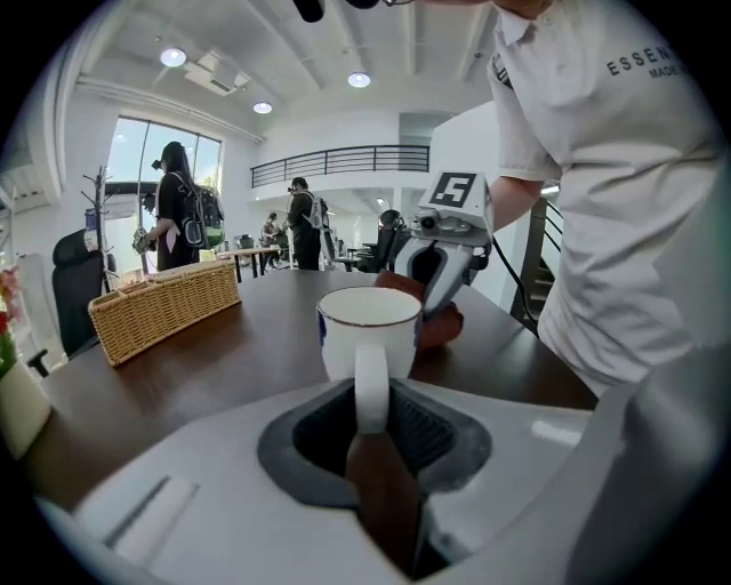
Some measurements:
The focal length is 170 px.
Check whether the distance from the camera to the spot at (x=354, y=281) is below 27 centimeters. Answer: No
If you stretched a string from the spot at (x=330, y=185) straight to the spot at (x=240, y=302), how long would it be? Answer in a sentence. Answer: The spot at (x=330, y=185) and the spot at (x=240, y=302) sit about 512.6 centimeters from each other.
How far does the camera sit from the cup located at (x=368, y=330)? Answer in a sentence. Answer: The camera sees the cup located at (x=368, y=330) at a depth of 11.3 centimeters.
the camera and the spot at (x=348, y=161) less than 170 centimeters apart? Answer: No
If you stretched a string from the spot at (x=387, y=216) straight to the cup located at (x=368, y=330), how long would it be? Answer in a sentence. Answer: distance from the spot at (x=387, y=216) to the cup located at (x=368, y=330) is roughly 172.1 centimeters
